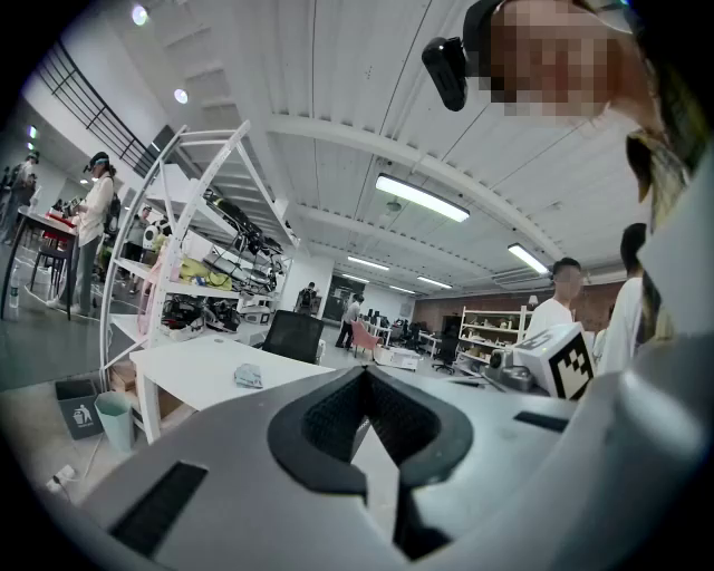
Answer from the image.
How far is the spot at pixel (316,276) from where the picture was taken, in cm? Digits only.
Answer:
517.7
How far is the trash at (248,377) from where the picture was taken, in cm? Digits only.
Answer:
55.4
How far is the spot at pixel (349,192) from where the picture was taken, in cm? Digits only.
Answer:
252.5
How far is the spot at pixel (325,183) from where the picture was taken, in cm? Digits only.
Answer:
242.7
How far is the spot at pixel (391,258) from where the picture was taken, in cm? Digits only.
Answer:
483.8
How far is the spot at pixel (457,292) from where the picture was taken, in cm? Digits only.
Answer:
499.2
